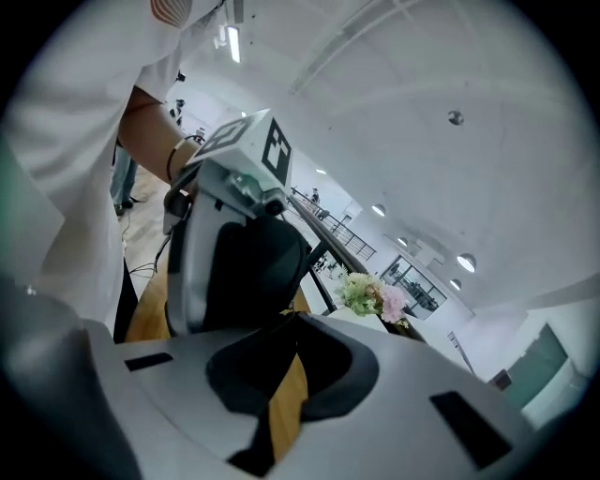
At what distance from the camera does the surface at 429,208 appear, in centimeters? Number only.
324.1
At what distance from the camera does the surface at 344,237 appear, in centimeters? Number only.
606.9
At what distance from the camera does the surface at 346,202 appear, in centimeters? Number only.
567.6
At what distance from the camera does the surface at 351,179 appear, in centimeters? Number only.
475.5
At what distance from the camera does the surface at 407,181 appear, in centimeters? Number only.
310.5
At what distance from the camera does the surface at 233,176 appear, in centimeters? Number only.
11.3
